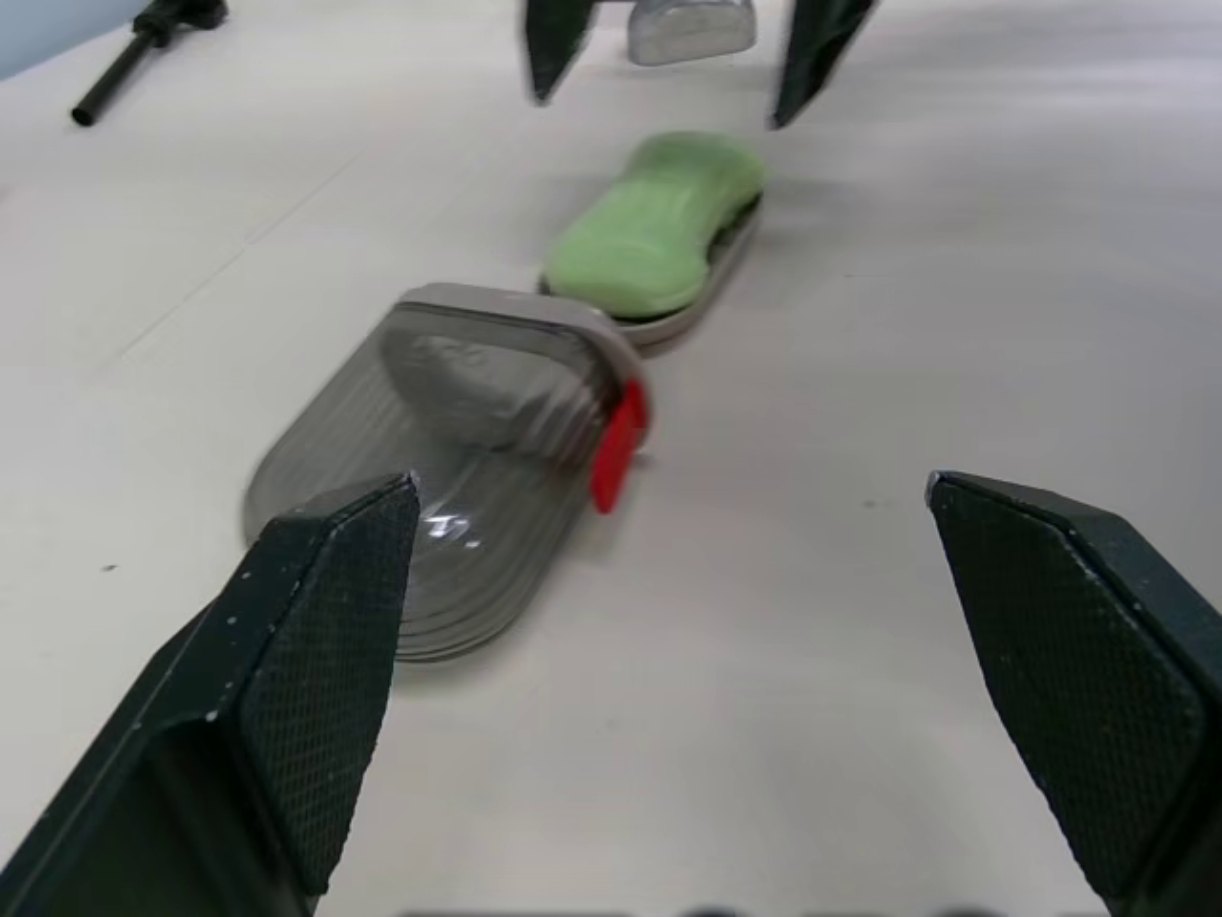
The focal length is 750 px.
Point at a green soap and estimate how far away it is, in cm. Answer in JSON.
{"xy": [631, 258], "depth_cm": 22.1}
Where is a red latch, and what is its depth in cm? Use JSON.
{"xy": [625, 428], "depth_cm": 18.1}
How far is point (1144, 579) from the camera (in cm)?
6.6
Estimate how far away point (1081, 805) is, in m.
0.07
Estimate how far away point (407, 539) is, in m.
0.10
